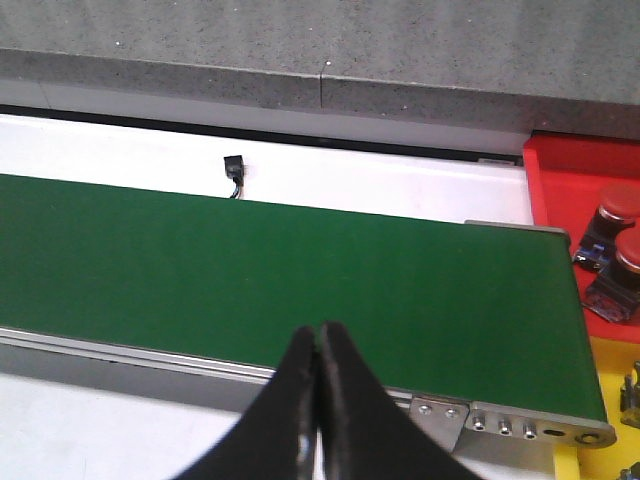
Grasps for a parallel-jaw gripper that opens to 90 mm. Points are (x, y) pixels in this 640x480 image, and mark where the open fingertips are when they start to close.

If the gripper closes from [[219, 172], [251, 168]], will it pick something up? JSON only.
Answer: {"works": true}

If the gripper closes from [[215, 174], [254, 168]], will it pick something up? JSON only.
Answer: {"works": true}

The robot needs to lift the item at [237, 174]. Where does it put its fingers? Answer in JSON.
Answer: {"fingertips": [[219, 172], [251, 168]]}

